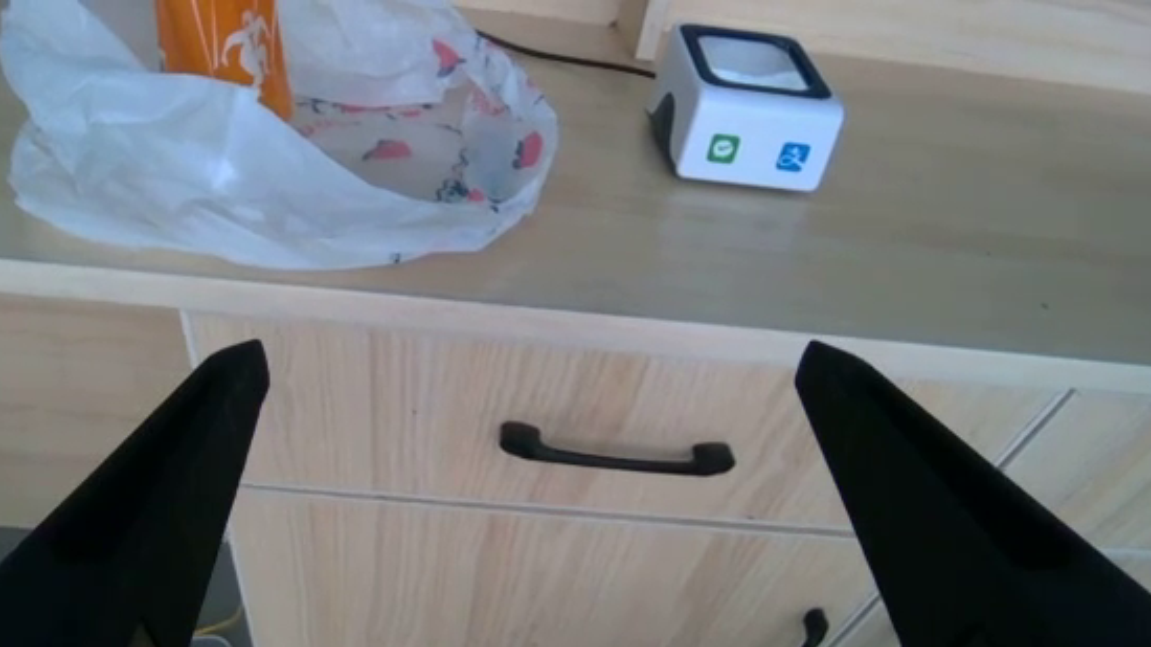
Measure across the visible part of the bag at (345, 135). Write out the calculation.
Physical size ≈ 27.9 cm
Edge pixels: (19, 135), (557, 135)
Size in the image = 557 − 19 = 538 px
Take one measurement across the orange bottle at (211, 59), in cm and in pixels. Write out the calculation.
Physical size ≈ 6.1 cm
Edge pixels: (166, 59), (283, 59)
Size in the image = 283 − 166 = 117 px
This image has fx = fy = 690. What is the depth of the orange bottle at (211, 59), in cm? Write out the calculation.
Depth = focal length × physical size ÷ size in the image = 690 × 6.1 ÷ 117 = 36.0 cm
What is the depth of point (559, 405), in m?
0.361
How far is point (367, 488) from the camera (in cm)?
41.0
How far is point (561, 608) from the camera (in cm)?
49.9
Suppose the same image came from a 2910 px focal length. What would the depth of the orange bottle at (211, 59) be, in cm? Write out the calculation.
Depth = focal length × physical size ÷ size in the image = 2910 × 6.1 ÷ 117 = 151.7 cm
